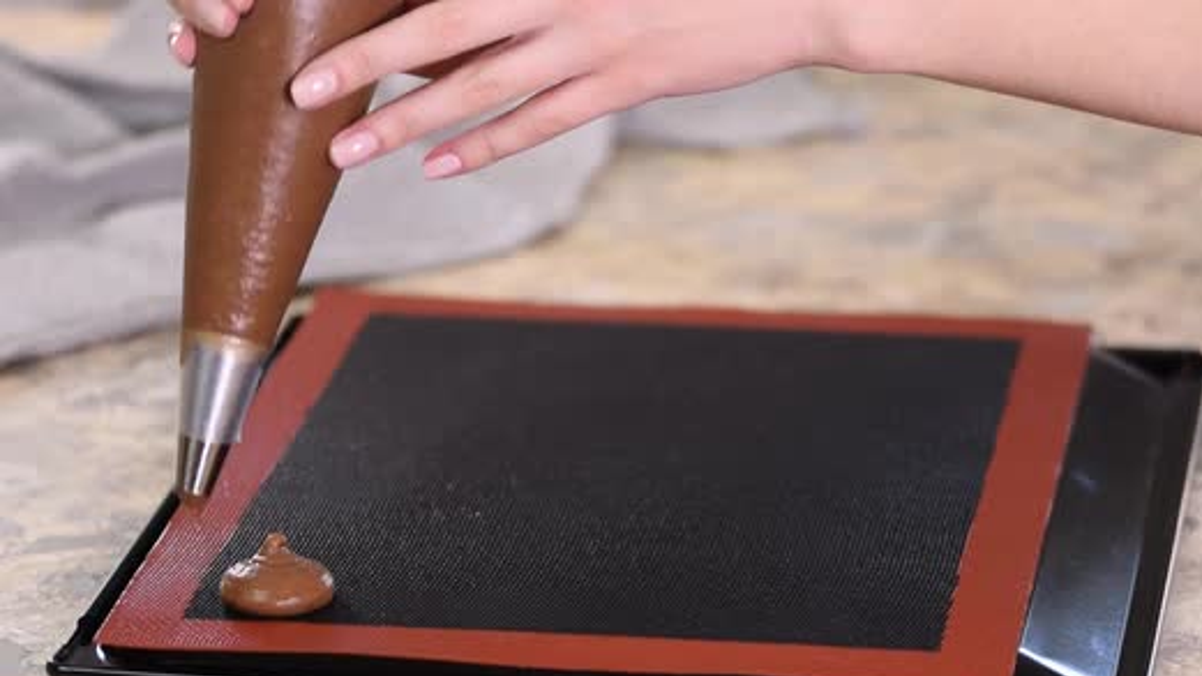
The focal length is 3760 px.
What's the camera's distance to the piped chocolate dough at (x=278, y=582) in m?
~1.22 m
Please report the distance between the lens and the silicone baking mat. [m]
~1.31 m
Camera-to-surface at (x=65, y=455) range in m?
~1.39 m
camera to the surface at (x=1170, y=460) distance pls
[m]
~1.37 m
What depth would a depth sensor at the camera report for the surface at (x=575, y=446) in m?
~1.36 m
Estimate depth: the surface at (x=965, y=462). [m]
~1.35 m
